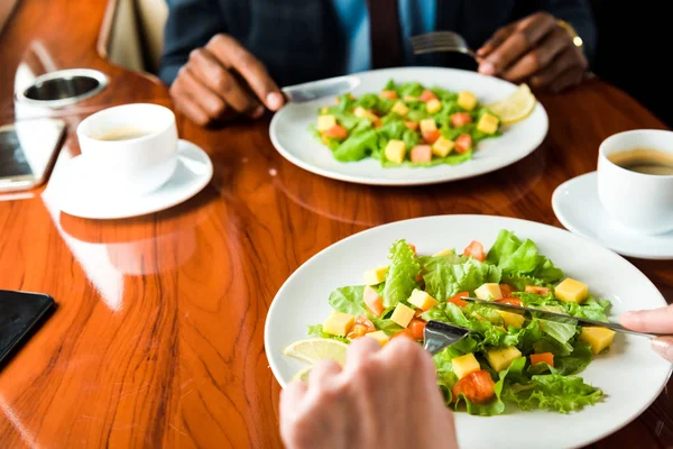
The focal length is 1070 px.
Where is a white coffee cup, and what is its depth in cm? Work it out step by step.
Pixel: (129, 152)
Opposite edges: (85, 165), (176, 130)
Apparent span = sqrt((176 - 85)^2 + (165 - 130)^2) = 97 px
Real span: about 8.8 cm
Distance = focal length * real span / apparent span = 1070 * 8.8 / 97 = 97.1 cm
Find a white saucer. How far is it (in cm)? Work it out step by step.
Pixel: (132, 205)
Opposite edges: (56, 200), (212, 174)
Apparent span = sqrt((212 - 56)^2 + (200 - 174)^2) = 158 px
Real span: about 14.5 cm
Distance = focal length * real span / apparent span = 1070 * 14.5 / 158 = 98.2 cm
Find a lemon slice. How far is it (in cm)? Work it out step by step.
Pixel: (317, 350)
Opposite edges: (284, 350), (346, 350)
Apparent span = 346 - 284 = 62 px
Real span: about 4.4 cm
Distance = focal length * real span / apparent span = 1070 * 4.4 / 62 = 75.9 cm
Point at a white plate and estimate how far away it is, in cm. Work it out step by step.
Pixel: (371, 168)
Opposite edges: (273, 141), (546, 124)
Apparent span = sqrt((546 - 273)^2 + (141 - 124)^2) = 274 px
Real span: about 26.6 cm
Distance = focal length * real span / apparent span = 1070 * 26.6 / 274 = 103.9 cm
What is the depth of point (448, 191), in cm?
97.1
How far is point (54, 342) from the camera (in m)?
0.814
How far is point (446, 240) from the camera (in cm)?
87.0
